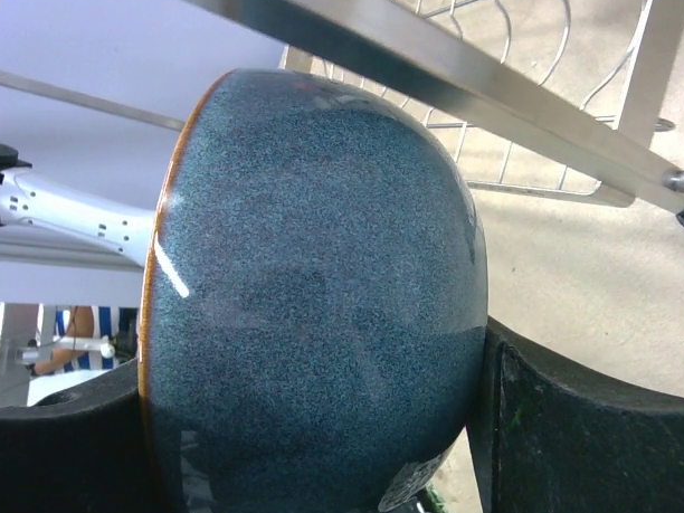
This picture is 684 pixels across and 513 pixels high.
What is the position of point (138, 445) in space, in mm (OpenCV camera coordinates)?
(-36, 33, 76)

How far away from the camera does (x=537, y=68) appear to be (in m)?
0.287

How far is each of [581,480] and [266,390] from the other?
0.052 meters

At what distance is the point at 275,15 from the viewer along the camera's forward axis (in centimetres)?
8.0

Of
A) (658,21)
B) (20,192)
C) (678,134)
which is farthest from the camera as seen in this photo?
(20,192)

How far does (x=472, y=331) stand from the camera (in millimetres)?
97

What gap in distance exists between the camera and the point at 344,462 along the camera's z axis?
84 millimetres

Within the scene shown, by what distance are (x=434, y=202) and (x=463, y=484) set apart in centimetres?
28.0

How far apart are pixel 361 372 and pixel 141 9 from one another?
0.709 m

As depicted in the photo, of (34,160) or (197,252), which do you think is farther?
(34,160)

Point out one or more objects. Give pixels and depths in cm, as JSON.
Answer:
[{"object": "rack bar", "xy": [485, 85], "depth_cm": 9.9}]

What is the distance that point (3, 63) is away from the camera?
1.962ft

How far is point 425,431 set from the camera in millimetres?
90

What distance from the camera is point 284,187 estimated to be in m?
0.081

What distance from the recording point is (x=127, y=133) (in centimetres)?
71.6

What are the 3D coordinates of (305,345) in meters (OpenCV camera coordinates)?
(-0.007, 0.016, 0.079)

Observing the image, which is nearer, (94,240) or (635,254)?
(635,254)
